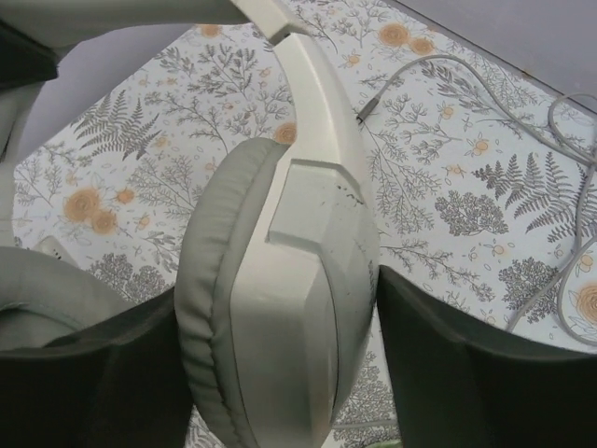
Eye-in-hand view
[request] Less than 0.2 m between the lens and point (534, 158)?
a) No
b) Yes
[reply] a
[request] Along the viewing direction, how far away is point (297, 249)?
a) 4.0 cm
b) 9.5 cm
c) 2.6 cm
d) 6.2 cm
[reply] b
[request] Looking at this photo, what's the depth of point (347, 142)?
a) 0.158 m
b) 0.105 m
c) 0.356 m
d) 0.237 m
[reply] b
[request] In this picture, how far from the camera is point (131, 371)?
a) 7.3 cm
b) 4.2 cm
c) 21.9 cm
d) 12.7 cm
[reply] a
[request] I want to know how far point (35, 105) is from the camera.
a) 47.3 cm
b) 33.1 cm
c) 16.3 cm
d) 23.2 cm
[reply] a
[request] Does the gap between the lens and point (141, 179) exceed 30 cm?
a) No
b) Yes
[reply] b
